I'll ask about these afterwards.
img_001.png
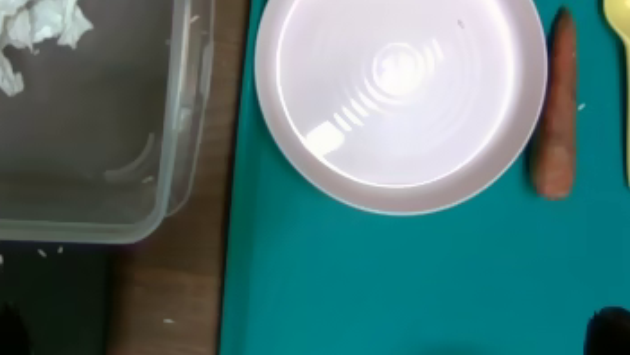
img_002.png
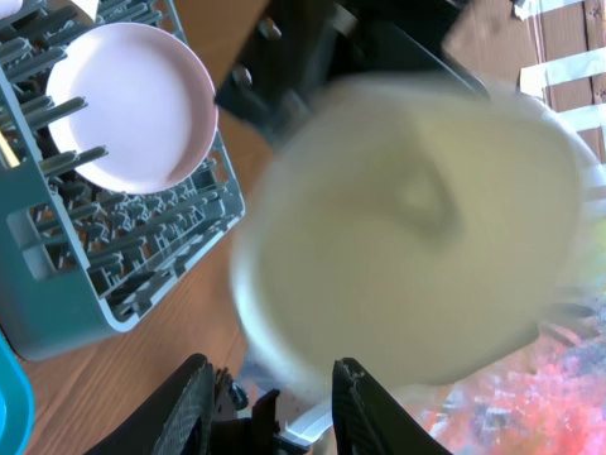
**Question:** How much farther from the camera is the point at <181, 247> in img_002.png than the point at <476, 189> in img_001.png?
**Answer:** 22.6 cm.

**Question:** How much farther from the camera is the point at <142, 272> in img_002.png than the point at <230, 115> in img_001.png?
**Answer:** 15.6 cm.

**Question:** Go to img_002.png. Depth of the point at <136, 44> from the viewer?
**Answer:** 44.2 cm.

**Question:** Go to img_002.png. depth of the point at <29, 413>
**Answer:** 33.4 cm.

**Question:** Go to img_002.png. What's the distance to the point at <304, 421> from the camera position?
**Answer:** 43.2 cm.

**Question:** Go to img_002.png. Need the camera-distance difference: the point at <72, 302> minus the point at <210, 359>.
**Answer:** -35.4 cm.

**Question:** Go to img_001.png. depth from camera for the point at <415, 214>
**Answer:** 37.9 cm.

